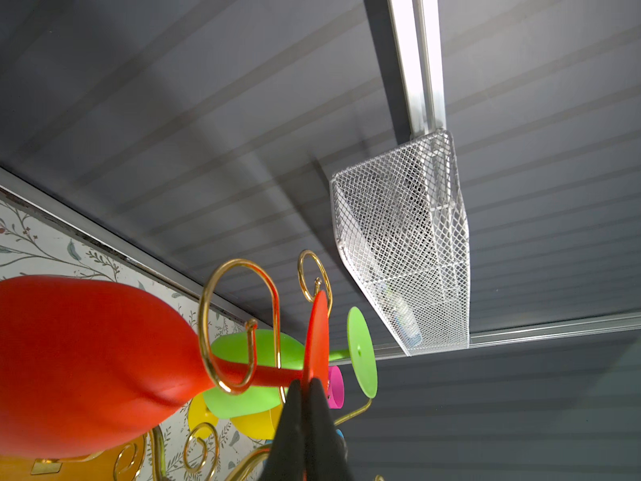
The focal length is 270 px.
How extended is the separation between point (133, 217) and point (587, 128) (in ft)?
1.907

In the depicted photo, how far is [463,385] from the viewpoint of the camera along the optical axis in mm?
809

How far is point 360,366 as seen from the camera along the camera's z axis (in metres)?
0.239

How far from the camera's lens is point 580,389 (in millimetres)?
712

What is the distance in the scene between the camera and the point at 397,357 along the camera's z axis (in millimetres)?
911

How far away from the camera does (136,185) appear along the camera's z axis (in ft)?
1.130

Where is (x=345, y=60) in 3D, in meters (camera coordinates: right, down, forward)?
(0.021, -0.151, 0.244)

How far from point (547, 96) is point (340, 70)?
0.671ft

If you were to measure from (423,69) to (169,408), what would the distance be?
0.884 ft

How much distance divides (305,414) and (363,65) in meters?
0.263

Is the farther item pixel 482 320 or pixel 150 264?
pixel 482 320

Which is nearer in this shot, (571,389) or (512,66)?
(512,66)

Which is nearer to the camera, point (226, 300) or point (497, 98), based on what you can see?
point (497, 98)

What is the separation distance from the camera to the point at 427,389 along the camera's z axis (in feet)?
2.756

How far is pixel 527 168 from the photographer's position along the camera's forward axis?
0.346m

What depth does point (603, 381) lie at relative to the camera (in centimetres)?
70.4

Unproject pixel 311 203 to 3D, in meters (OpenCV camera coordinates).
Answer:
(-0.014, -0.049, 0.385)

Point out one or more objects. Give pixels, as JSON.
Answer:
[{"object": "red wine glass", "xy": [56, 366]}]
